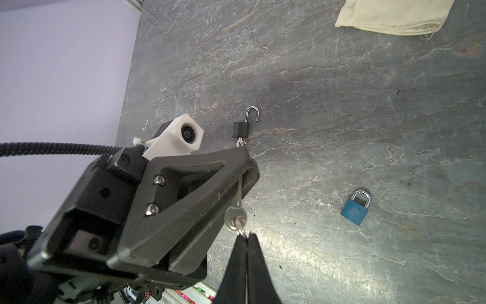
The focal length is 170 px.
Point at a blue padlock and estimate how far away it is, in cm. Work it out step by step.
Location: (353, 211)
Edge pixels: (349, 219), (366, 192)
Apparent size = sqrt((366 - 349)^2 + (219 - 192)^2) = 32 px
Actual size ≈ 4.3 cm
Distance from the camera = focal length * actual size / apparent size = 170 * 4.3 / 32 = 22.8 cm
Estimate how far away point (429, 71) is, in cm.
21.8
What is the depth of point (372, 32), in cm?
25.5
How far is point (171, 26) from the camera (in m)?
0.507
